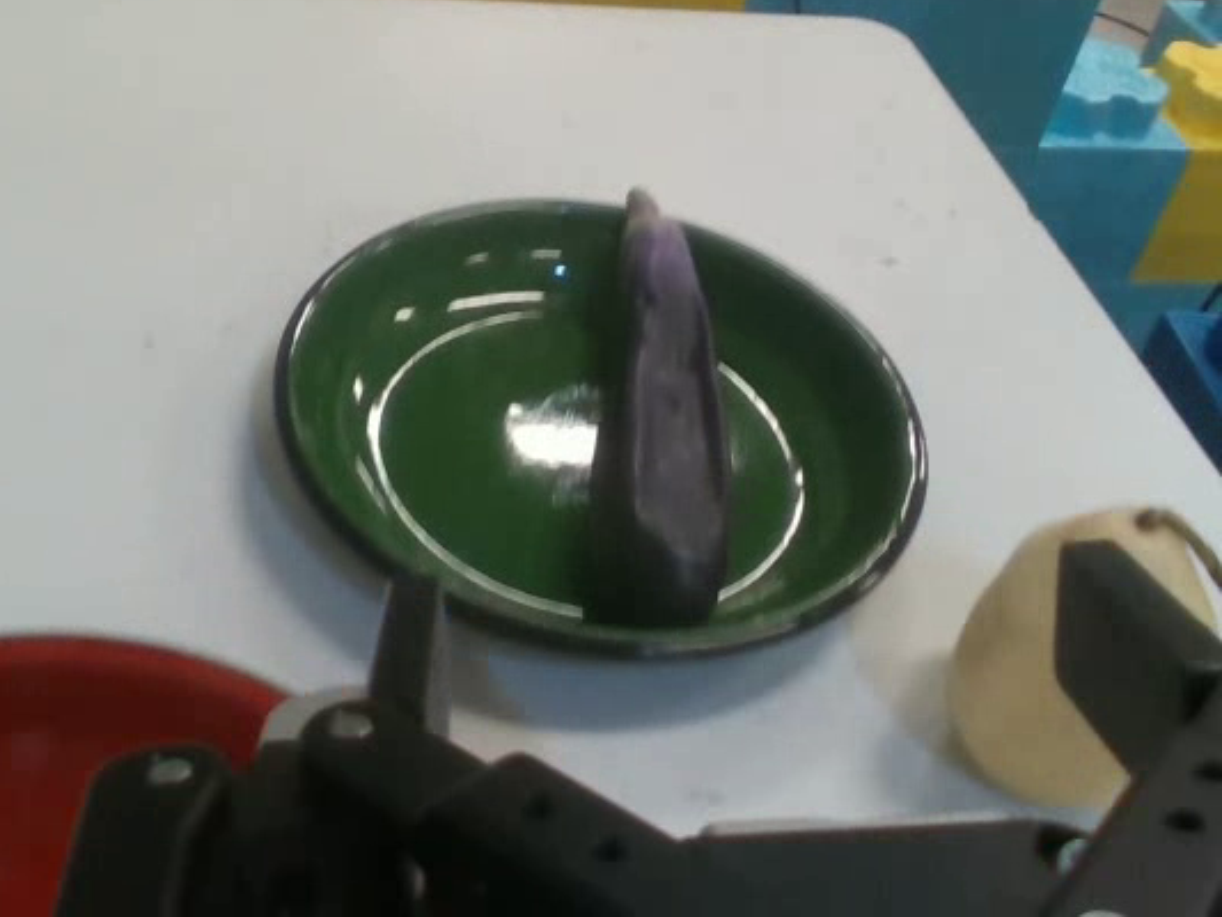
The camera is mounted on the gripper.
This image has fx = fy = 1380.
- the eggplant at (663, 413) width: 43 mm
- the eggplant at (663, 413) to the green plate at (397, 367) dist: 105 mm
